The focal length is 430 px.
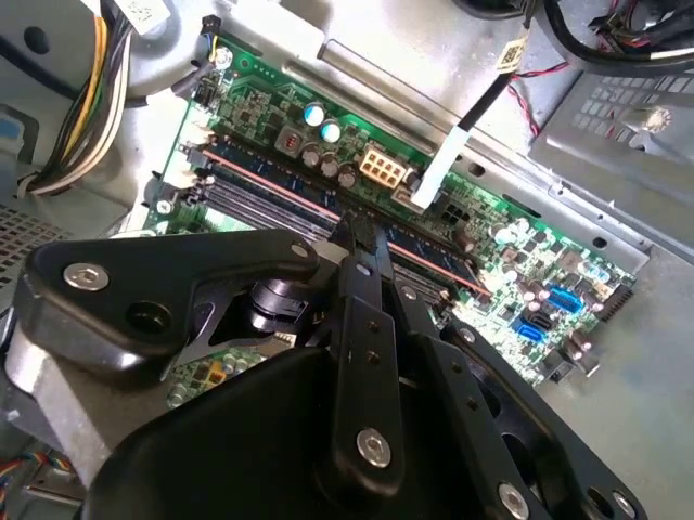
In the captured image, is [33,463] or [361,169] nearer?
[361,169]

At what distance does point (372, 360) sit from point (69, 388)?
1.98 inches

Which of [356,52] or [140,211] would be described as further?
[140,211]

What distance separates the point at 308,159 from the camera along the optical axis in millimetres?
181

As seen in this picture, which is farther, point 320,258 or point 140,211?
point 140,211

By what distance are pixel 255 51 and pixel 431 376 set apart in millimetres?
152

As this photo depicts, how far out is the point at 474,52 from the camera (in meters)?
0.192

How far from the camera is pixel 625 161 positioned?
0.147 m

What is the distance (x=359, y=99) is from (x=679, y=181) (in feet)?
0.410

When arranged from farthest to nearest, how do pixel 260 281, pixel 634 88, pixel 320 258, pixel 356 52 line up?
pixel 356 52
pixel 634 88
pixel 320 258
pixel 260 281

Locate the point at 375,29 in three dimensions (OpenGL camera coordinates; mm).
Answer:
(13, 100, -186)

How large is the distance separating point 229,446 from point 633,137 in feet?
0.530

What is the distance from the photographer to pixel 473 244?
8.20 inches

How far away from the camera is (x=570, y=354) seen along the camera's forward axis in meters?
0.242

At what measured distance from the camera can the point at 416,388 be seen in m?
0.091

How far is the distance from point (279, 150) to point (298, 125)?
14mm

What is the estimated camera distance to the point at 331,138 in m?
0.182

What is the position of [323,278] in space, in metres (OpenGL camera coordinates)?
(-0.006, -0.005, -0.114)

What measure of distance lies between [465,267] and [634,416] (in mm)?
108

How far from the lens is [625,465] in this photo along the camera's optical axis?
0.200 metres

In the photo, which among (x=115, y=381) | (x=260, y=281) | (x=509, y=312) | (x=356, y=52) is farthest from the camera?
(x=509, y=312)

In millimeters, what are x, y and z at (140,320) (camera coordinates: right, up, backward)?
(-34, -10, -70)

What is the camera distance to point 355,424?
0.215ft
